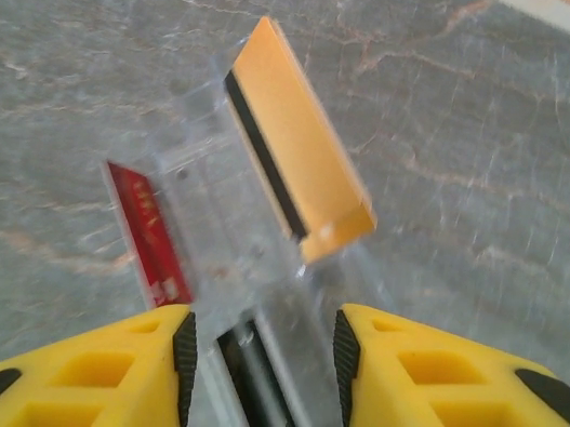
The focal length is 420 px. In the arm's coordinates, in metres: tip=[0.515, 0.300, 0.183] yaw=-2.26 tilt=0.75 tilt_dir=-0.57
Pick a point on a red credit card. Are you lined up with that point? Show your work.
Red credit card: at (143, 216)
Spot straight below the gripper: (294, 302)
Offset right in the image ≈ -0.086 m
Offset up in the image ≈ 0.050 m
Image right, in the arm's axes = (cos(yaw), sin(yaw)) = (cos(-2.26), sin(-2.26)) = (-0.636, -0.772)
Image up, in the arm's axes = (-sin(yaw), cos(yaw)) = (0.772, -0.636)
Move = offset right · image right + offset up · image up = -0.086 · (-0.636, -0.772) + 0.050 · (0.772, -0.636) = (0.093, 0.035) m
Goal = tip + move = (0.515, 0.300) + (0.093, 0.035) = (0.608, 0.335) m
Length of the move = √(0.093² + 0.035²) = 0.099 m
Lined up (within 0.02 m)? 0.099 ≥ 0.02, so no
